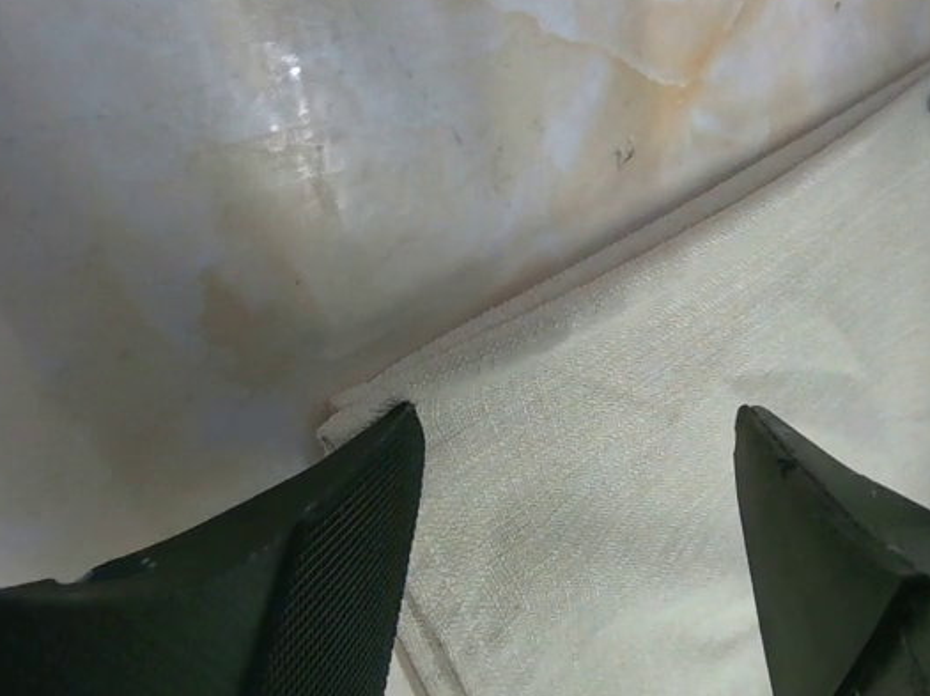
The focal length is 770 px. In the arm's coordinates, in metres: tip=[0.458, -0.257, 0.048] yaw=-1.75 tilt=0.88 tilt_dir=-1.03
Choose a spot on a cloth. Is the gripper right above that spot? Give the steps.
Cloth: at (578, 627)
Where the gripper would land: (499, 387)
Offset right in the picture: about 0.029 m
Offset up in the picture: about -0.085 m
Picture right, in the arm's axes = (cos(yaw), sin(yaw)) = (cos(-1.75), sin(-1.75)) = (-0.178, -0.984)
Picture up, in the arm's axes = (-sin(yaw), cos(yaw)) = (0.984, -0.178)
Move = offset right * picture right + offset up * picture up = 0.029 * (-0.178, -0.984) + (-0.085) * (0.984, -0.178) = (-0.089, -0.013) m
New position = tip + move = (0.458, -0.257) + (-0.089, -0.013) = (0.369, -0.270) m
Length of the move = sqrt((-0.089)^2 + (-0.013)^2) = 0.090 m
Lined up (within 0.02 m)? 0.090 >= 0.02, so no
